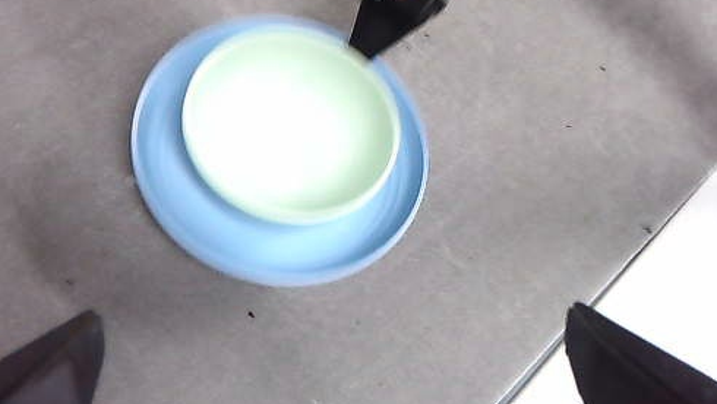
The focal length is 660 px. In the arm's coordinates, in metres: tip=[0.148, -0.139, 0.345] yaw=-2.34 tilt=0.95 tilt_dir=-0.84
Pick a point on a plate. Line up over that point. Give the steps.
Plate: at (202, 217)
Going straight down, the gripper lands: below the image
Offset right in the image ~ -0.065 m
Offset up in the image ~ 0.176 m
Image right, in the arm's axes = (cos(yaw), sin(yaw)) = (cos(-2.34), sin(-2.34)) = (-0.696, -0.718)
Image up, in the arm's axes = (-sin(yaw), cos(yaw)) = (0.718, -0.696)
Move = offset right * image right + offset up * image up = -0.065 * (-0.696, -0.718) + 0.176 * (0.718, -0.696) = (0.172, -0.076) m
Target = tip + move = (0.148, -0.139) + (0.172, -0.076) = (0.320, -0.215) m
Length of the move = sqrt(0.172**2 + (-0.076)**2) = 0.188 m
Lined up to begin with (within 0.02 m)? 0.188 >= 0.02, so no
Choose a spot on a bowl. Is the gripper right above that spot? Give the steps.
Bowl: at (291, 122)
Going straight down, the gripper lands: below the image
Offset right in the image ~ -0.009 m
Offset up in the image ~ 0.241 m
Image right, in the arm's axes = (cos(yaw), sin(yaw)) = (cos(-2.34), sin(-2.34)) = (-0.696, -0.718)
Image up, in the arm's axes = (-sin(yaw), cos(yaw)) = (0.718, -0.696)
Move = offset right * image right + offset up * image up = -0.009 * (-0.696, -0.718) + 0.241 * (0.718, -0.696) = (0.179, -0.161) m
Target = tip + move = (0.148, -0.139) + (0.179, -0.161) = (0.327, -0.300) m
Length of the move = sqrt(0.179**2 + (-0.161)**2) = 0.241 m
Lined up (within 0.02 m)? 0.241 >= 0.02, so no
